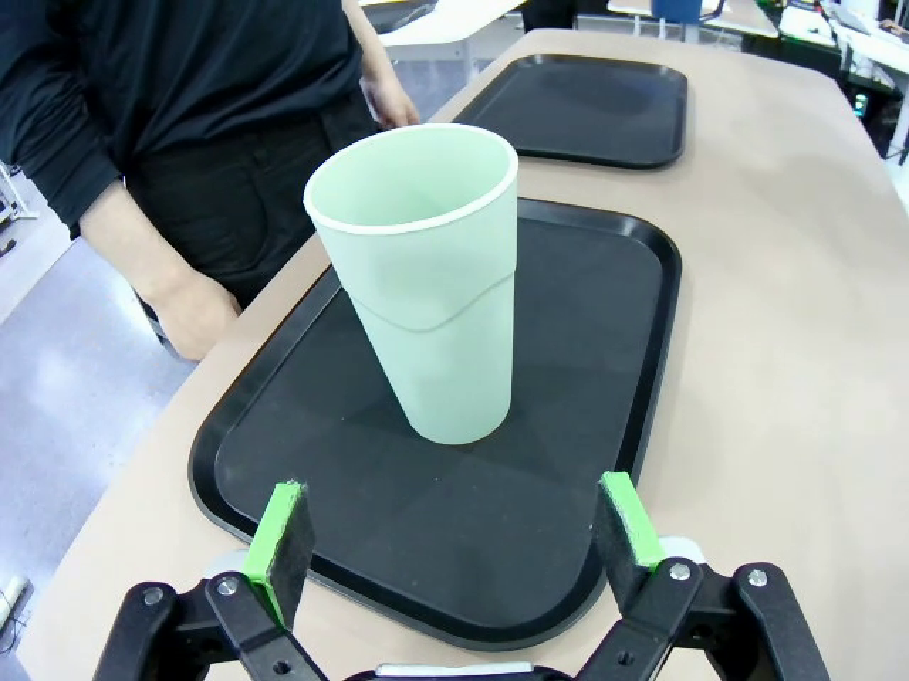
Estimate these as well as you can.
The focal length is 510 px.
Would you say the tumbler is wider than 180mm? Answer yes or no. no
